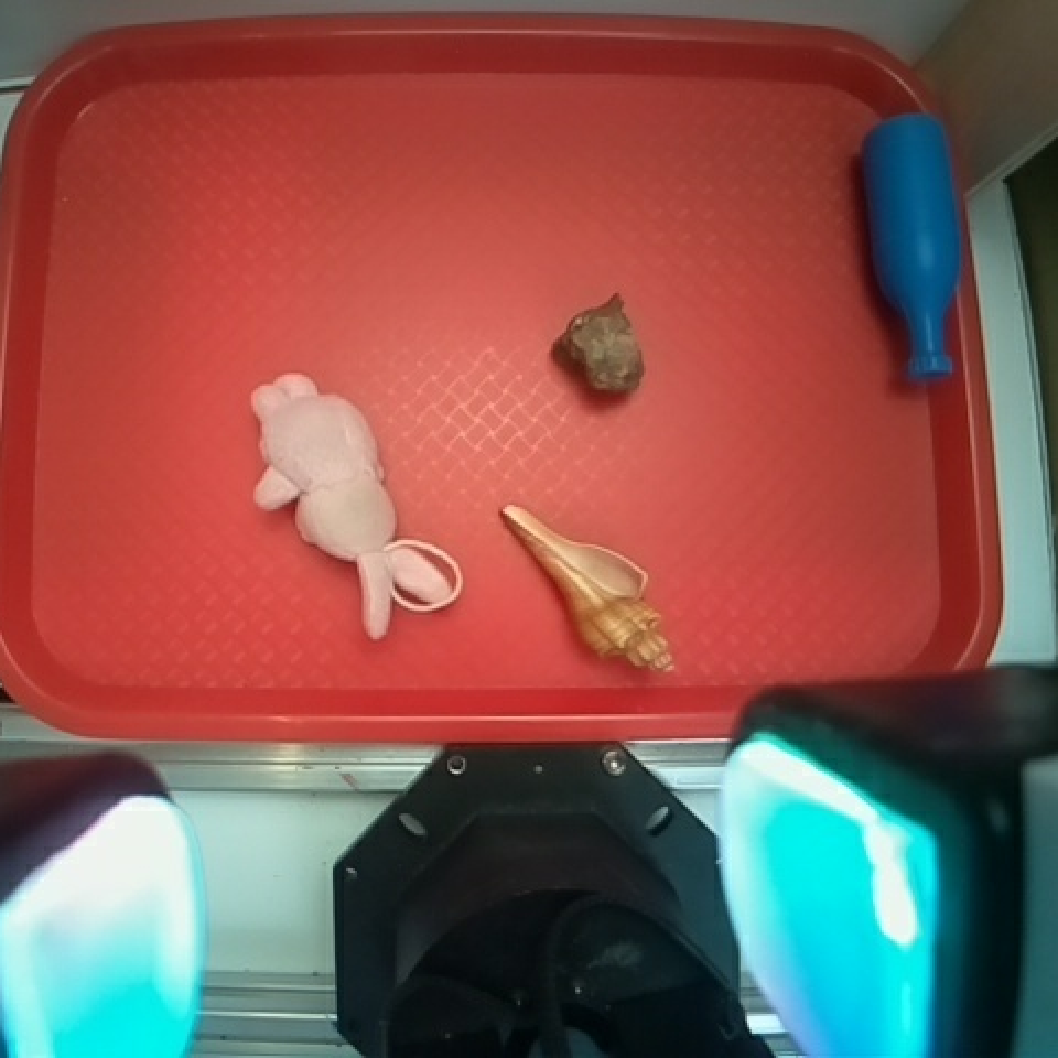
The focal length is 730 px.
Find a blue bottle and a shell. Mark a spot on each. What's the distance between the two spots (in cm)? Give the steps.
Blue bottle: pixel (909, 232), depth ≈ 28.2 cm
Shell: pixel (594, 589), depth ≈ 27.2 cm
Offset across the image ≈ 19.4 cm
Depth offset = 28.2 − 27.2 = 1.0 cm
Total distance = √(offset across the image² + depth offset²) = √(19.4² + 1.0²) = 19.4 cm
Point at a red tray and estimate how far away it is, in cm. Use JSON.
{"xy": [197, 201], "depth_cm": 29.9}
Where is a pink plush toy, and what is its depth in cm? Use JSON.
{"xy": [331, 488], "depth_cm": 25.9}
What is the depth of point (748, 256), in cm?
30.0
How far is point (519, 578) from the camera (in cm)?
29.0
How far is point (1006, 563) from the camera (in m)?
0.297
